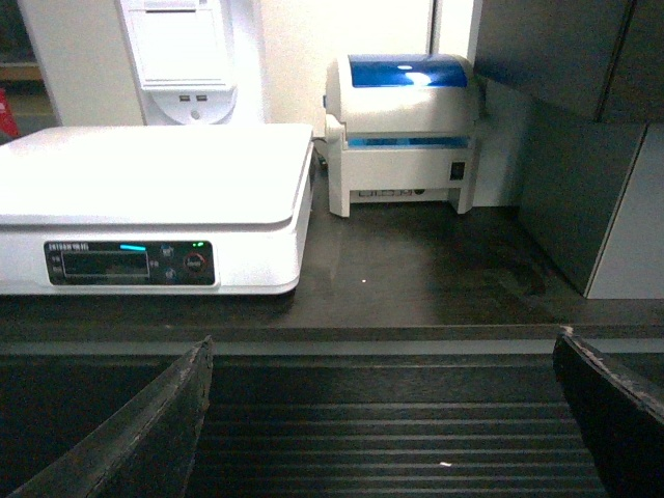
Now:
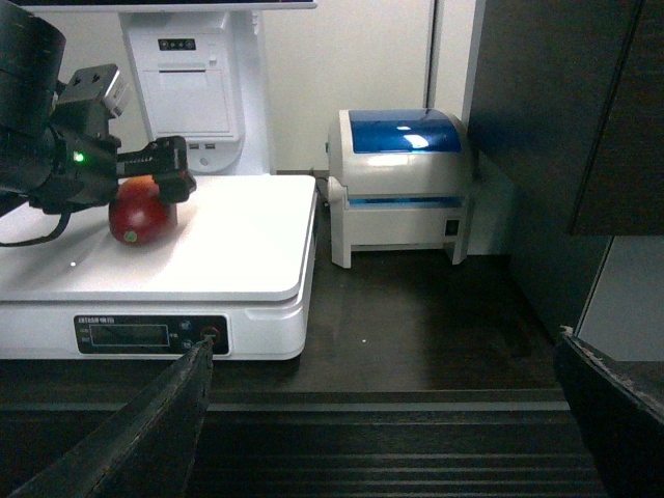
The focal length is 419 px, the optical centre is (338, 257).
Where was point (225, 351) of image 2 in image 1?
[211, 281]
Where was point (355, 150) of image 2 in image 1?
[354, 84]
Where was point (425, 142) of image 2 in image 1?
[429, 79]
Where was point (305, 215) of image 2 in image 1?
[300, 154]
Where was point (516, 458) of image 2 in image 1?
[529, 406]
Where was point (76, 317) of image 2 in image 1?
[46, 244]
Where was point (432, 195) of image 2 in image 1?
[436, 135]
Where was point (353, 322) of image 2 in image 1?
[352, 265]
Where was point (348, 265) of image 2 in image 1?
[346, 212]
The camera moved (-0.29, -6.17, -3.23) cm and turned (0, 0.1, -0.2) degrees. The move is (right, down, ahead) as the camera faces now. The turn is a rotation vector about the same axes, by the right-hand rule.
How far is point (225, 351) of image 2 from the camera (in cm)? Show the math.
Same point in image 1: (211, 281)
Lens distortion: small
Without the rotation = (211, 281) rotated by (0, -0.1, 0.2) degrees = (210, 281)
Disparity in y = 281 − 351 = -70 px
Pixels from centre = 281 − 257 = 24 px
Depth = (focal length × move down − pixels from centre × move ahead) / disparity = (419 × (-6.17) − 24 × (-3.23)) / (-70) = (-2585.23 − (-77.52)) / (-70) = -2507.71 / (-70) = 35.8 cm
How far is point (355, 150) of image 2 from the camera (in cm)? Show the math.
Same point in image 1: (354, 84)
Lens distortion: small
Without the rotation = (354, 84) rotated by (0, -0.1, 0.2) degrees = (354, 84)
Disparity in y = 84 − 150 = -66 px
Pixels from centre = 84 − 257 = -173 px
Depth = (focal length × move down − pixels from centre × move ahead) / disparity = (419 × (-6.17) − (-173) × (-3.23)) / (-66) = (-2585.23 − 558.79) / (-66) = -3144.02 / (-66) = 47.6 cm
